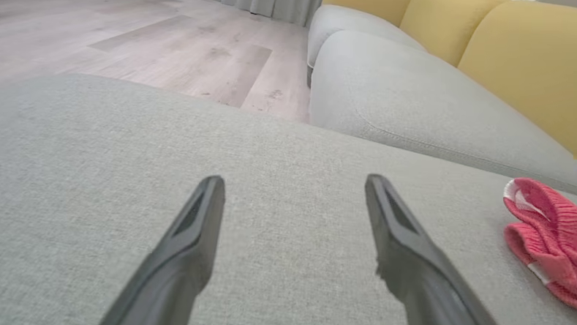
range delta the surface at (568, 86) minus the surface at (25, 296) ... 29.5 in
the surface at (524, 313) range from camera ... 9.4 in
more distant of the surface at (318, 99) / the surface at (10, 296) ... the surface at (318, 99)
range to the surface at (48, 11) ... 70.6 in
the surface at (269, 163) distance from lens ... 12.9 in
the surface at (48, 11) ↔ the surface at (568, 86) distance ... 87.7 in
